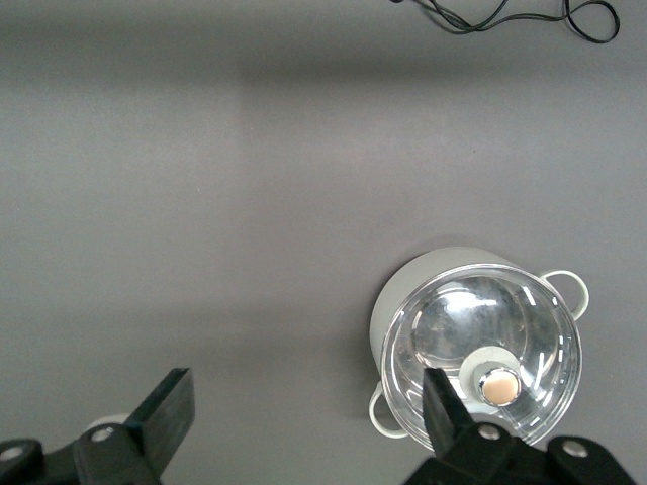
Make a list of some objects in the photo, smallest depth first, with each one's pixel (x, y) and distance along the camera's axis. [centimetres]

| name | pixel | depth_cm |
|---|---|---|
| white pot | [421, 273] | 49.6 |
| black cable | [442, 16] | 53.7 |
| clear glass lid | [507, 344] | 55.0 |

